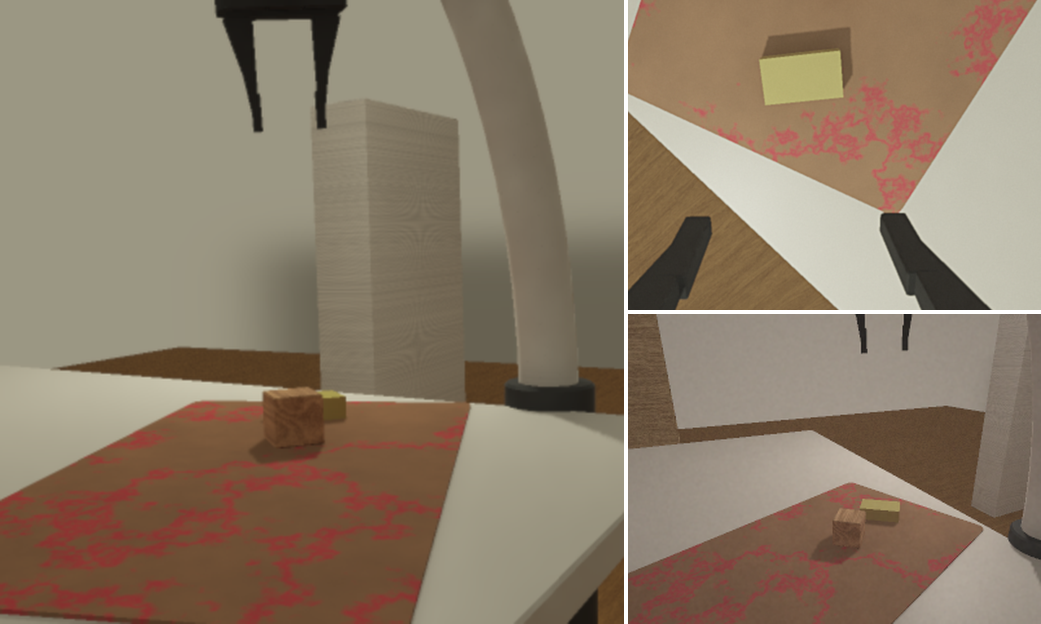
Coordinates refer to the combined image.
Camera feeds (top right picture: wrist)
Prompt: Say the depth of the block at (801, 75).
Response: Approximately 38 centimetres

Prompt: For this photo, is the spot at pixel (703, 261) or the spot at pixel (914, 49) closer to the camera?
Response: The spot at pixel (914, 49)

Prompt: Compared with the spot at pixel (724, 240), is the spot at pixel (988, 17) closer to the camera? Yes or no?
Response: Yes

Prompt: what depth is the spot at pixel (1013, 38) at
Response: Approximately 41 centimetres

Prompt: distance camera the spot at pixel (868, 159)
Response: Approximately 43 centimetres

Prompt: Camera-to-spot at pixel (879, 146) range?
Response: Approximately 43 centimetres

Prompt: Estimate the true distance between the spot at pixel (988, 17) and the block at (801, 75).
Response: Approximately 17 centimetres

